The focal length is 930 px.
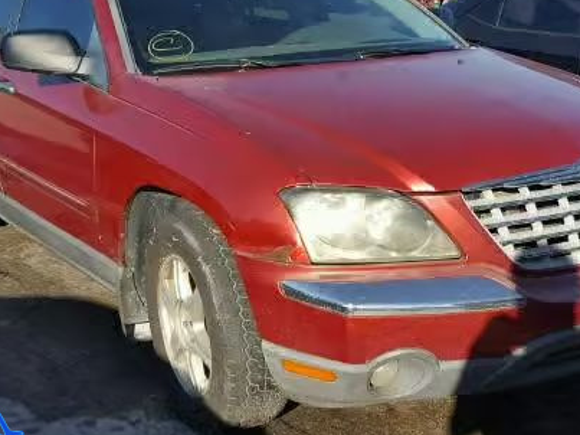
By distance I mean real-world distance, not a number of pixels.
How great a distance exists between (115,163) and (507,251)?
1462mm

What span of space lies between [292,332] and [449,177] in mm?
658

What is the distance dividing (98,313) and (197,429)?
128 centimetres

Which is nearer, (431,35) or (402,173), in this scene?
(402,173)

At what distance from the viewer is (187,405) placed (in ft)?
11.3

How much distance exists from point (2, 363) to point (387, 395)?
5.85ft

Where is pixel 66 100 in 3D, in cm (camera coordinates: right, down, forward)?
(-90, -47, 377)

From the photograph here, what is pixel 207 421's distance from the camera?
3.33 m

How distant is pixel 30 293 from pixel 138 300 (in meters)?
1.29

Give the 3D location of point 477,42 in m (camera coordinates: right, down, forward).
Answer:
(1.37, -1.28, 6.76)

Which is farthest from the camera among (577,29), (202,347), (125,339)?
(577,29)

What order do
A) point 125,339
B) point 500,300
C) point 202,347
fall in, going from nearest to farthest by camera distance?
point 500,300 → point 202,347 → point 125,339

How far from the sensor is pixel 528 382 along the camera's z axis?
289 cm

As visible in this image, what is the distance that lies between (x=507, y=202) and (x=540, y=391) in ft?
3.58

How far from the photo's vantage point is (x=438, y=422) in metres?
3.35

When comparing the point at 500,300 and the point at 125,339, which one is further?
the point at 125,339

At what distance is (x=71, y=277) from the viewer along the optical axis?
4879 mm

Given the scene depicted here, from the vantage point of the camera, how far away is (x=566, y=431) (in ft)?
10.8

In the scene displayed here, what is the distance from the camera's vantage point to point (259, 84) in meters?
3.37

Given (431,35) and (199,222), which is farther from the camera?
(431,35)

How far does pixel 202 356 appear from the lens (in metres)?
3.24

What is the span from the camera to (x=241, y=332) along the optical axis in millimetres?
2945

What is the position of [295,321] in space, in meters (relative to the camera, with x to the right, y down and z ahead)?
(0.02, 0.31, 2.76)
